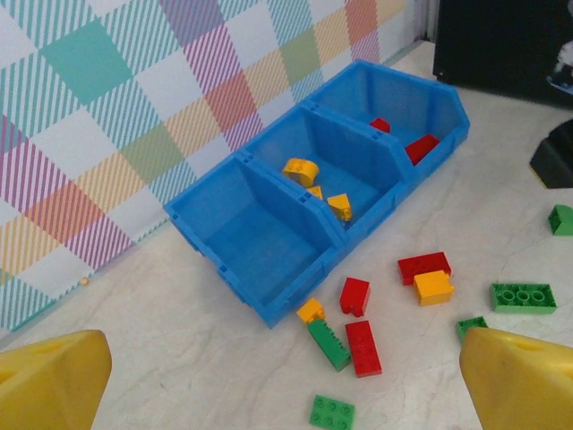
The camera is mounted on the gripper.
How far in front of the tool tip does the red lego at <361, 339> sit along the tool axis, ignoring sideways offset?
approx. 0.263 meters
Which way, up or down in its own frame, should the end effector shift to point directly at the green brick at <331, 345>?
down
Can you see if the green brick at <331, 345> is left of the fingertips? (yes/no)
no
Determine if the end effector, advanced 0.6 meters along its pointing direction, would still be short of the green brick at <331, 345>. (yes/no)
no
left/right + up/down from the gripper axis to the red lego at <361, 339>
0.101 meters right, then 0.264 meters down
